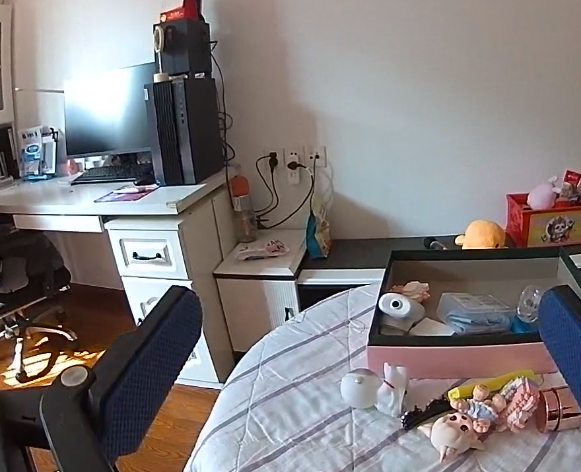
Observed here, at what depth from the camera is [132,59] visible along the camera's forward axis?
5.444ft

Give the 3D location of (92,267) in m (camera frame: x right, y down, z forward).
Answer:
(-1.146, 0.213, 2.154)

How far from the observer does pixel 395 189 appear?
1.584m

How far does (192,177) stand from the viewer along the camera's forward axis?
1.405 meters

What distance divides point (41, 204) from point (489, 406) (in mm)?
1584

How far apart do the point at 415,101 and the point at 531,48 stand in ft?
1.766

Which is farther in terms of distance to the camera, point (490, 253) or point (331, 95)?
point (331, 95)

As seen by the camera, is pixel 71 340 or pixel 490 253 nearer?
pixel 490 253

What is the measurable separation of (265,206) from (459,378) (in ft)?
4.447

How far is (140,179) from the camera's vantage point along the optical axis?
1.497 meters

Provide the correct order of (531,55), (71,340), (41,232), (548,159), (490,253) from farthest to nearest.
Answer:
(71,340), (41,232), (548,159), (531,55), (490,253)

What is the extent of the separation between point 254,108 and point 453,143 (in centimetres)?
81.6

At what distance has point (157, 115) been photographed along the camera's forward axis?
52.25 inches

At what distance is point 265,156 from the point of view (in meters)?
1.653

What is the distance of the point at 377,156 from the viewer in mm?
1555

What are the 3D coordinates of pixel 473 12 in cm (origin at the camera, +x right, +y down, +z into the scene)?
(68.6, -85.7, 127.8)

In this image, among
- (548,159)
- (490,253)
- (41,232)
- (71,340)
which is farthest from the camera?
(71,340)

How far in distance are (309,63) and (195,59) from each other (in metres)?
0.451

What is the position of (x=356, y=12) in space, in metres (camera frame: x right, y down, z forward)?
(0.232, -0.860, 1.386)

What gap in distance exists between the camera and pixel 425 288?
1.853 feet

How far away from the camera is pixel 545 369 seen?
0.377m

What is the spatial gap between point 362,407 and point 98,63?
6.357 ft

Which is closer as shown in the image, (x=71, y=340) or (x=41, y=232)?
(x=41, y=232)
